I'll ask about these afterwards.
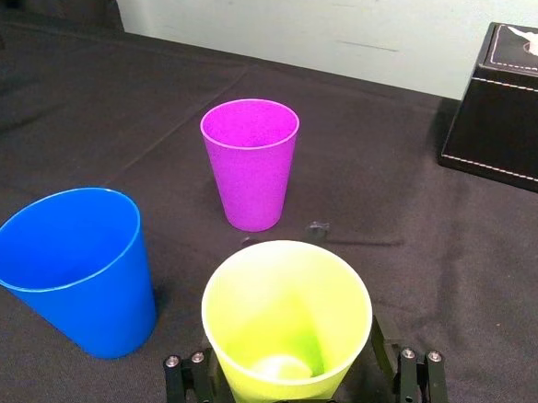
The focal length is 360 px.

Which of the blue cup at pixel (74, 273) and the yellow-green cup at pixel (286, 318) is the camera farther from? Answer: blue cup
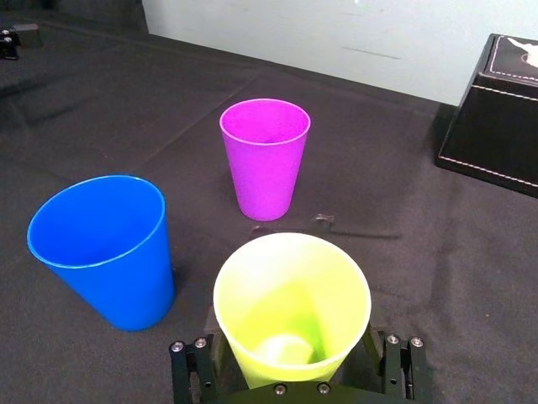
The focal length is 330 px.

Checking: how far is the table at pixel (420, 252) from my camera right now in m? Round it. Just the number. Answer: 0.26
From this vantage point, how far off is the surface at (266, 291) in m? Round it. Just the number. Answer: 0.17
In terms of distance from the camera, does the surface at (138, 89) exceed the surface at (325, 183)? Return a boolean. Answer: true
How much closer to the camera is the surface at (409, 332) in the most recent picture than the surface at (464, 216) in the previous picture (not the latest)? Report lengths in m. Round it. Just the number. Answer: 0.08
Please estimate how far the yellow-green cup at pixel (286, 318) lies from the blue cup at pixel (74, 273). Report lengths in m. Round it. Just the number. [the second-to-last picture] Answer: 0.13
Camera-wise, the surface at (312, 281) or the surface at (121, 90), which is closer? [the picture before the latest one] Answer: surface at (312, 281)
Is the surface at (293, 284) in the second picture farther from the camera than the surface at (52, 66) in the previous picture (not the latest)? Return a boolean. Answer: false
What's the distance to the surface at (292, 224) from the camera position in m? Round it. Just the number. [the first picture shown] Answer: 0.28
